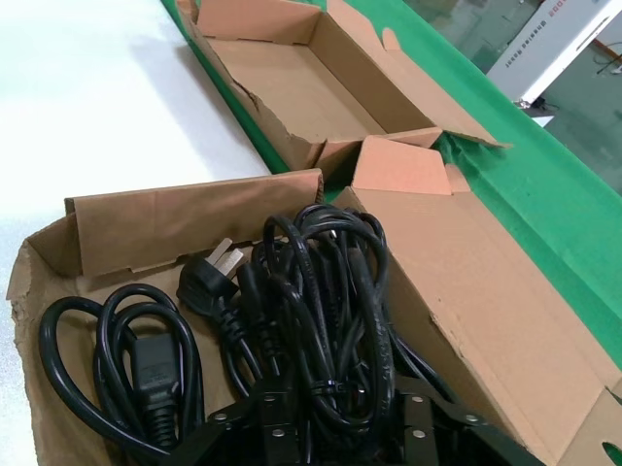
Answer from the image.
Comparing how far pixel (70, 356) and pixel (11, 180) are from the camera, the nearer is pixel (70, 356).
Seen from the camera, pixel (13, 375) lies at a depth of 19.1 cm.
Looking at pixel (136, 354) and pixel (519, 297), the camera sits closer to pixel (136, 354).
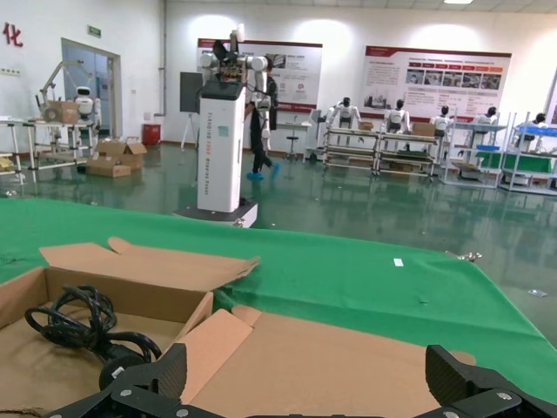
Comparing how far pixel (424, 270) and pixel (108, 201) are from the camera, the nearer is pixel (424, 270).
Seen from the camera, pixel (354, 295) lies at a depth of 55.8 cm.
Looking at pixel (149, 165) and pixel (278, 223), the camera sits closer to pixel (278, 223).
